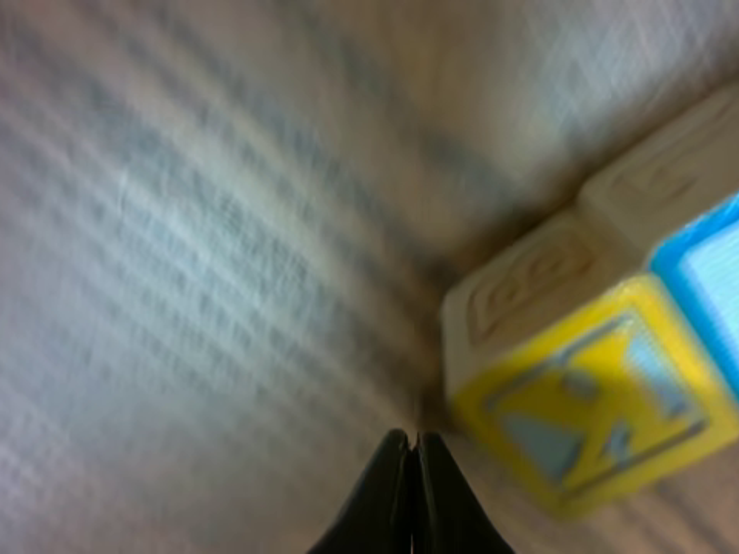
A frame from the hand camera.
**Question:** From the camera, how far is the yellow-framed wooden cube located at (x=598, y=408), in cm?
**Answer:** 6

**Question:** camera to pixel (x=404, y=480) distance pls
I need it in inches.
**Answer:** 3

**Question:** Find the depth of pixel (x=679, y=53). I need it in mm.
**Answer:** 72

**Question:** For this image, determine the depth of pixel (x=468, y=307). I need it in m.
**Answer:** 0.08

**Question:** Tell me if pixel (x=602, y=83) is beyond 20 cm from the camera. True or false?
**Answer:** False.

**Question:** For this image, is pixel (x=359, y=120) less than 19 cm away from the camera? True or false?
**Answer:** True.

